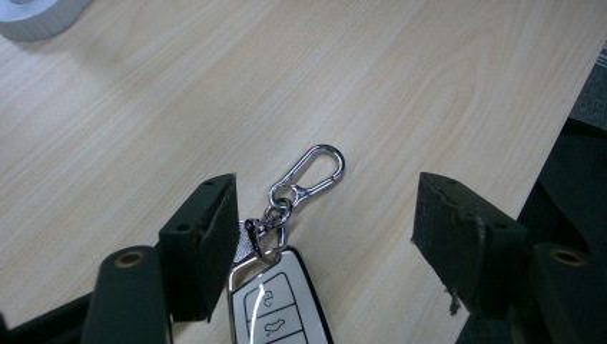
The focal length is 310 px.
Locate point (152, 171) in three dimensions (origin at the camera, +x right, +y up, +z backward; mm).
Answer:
(-80, 1, -164)

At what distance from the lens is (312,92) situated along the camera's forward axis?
7.23 inches

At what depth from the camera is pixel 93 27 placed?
20.6 centimetres

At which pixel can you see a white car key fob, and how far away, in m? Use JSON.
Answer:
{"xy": [282, 304], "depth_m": 0.124}

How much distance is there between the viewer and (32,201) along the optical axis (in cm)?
15.9

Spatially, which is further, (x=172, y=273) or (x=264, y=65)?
(x=264, y=65)

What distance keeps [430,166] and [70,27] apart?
246mm

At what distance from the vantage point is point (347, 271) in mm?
143

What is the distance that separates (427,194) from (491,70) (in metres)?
0.140

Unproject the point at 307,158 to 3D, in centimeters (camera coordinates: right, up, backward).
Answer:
(0.2, 0.7, -16.5)

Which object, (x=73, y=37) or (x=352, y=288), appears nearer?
(x=352, y=288)

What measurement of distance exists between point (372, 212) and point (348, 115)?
0.058m

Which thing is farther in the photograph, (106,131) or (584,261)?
(106,131)

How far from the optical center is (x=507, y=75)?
7.38 inches

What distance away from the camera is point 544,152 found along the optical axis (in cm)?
16.6

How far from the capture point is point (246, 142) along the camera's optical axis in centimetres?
17.1

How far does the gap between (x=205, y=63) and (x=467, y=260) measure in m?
0.179

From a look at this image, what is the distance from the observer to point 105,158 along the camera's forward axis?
168 millimetres
